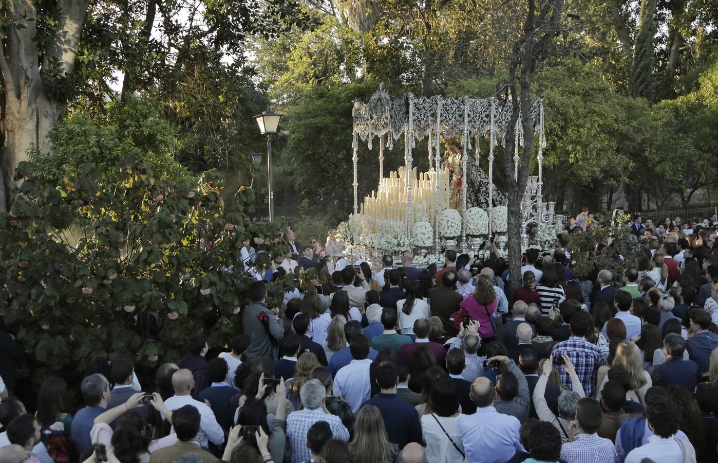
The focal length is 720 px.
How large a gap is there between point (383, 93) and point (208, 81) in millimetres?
4247

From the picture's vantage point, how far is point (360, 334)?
584 cm

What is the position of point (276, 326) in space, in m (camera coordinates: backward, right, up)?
(-7.34, -0.84, -0.97)

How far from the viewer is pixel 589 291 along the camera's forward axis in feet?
32.8

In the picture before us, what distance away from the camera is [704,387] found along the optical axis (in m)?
4.97

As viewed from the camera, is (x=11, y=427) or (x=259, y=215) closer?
(x=11, y=427)

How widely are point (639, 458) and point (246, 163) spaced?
72.2ft

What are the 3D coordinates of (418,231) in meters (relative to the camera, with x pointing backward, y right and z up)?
(-15.27, 1.27, 0.01)

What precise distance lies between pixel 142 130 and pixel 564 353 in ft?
32.0

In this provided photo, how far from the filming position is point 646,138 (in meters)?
28.8

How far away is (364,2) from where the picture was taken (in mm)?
21125

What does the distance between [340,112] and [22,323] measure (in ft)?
69.1

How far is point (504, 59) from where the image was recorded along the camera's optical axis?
13.7 meters

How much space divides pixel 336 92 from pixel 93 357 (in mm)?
21162

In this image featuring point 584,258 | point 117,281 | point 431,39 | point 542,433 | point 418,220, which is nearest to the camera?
point 542,433

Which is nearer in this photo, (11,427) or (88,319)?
(11,427)

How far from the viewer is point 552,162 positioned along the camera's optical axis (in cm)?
2694

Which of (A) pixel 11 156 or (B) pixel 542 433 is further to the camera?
(A) pixel 11 156

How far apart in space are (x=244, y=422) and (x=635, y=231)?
50.4ft

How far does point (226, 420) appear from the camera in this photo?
5.33 meters

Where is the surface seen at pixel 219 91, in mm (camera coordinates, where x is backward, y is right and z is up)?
(-15406, -2977, 2988)

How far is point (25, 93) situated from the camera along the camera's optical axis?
1181 cm

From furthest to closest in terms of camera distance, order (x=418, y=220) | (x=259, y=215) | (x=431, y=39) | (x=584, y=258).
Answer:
(x=259, y=215) → (x=431, y=39) → (x=418, y=220) → (x=584, y=258)
